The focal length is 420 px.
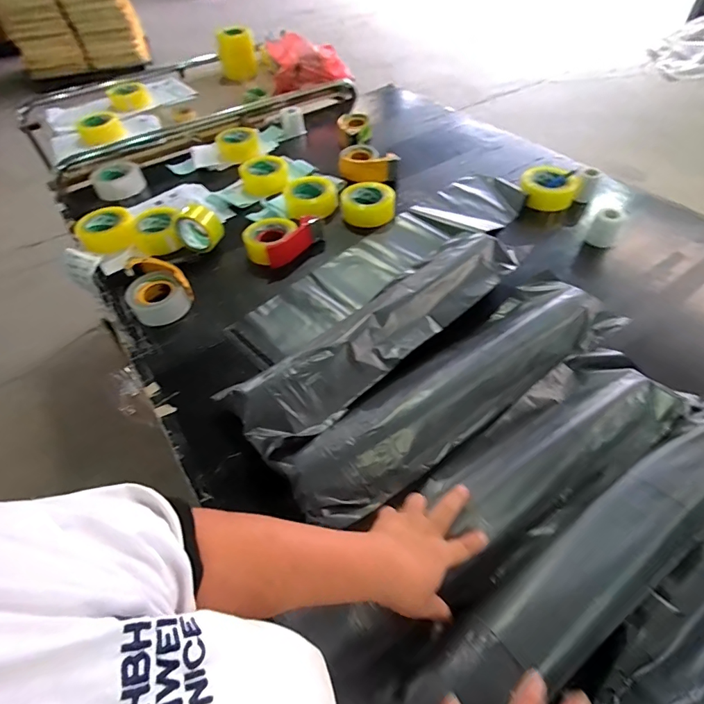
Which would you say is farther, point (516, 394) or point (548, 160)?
point (548, 160)

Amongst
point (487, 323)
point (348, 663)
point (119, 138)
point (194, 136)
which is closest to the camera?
point (348, 663)

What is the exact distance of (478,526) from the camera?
49.2 cm

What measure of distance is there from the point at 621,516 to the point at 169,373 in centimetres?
71.3

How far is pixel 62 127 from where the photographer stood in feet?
3.901

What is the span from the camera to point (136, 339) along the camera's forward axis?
0.805m

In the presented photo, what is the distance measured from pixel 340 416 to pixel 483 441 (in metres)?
0.211

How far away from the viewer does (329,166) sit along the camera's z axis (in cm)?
155.8

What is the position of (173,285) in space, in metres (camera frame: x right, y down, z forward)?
(-0.358, -0.134, 0.840)

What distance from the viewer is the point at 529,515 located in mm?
531

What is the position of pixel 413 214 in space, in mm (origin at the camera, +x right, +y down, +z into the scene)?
(157, -352, 1070)

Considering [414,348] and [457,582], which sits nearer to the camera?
[457,582]

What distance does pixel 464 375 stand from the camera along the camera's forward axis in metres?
0.649

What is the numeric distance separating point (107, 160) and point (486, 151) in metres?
1.057

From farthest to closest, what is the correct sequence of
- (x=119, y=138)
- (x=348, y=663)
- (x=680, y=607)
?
(x=119, y=138) → (x=680, y=607) → (x=348, y=663)

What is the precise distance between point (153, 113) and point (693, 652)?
1.646 metres

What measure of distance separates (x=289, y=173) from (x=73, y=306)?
55.68 inches

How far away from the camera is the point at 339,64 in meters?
1.476

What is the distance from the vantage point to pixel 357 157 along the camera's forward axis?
1152 mm

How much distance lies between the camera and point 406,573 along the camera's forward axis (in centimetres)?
40.3

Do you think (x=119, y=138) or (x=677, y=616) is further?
(x=119, y=138)

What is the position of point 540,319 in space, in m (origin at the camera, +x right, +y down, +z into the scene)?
(0.319, -0.056, 0.709)

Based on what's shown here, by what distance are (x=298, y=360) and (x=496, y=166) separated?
2.964 ft
